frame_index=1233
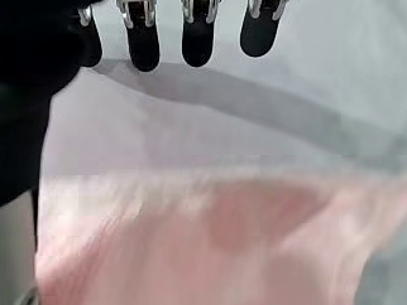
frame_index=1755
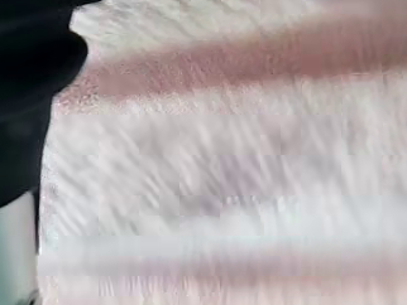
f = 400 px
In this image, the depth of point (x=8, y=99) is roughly 6 cm.
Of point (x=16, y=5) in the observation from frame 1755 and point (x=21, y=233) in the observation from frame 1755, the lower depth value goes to point (x=16, y=5) in the observation from frame 1755.
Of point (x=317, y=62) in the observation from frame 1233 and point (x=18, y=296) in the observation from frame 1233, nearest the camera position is point (x=18, y=296) in the observation from frame 1233.
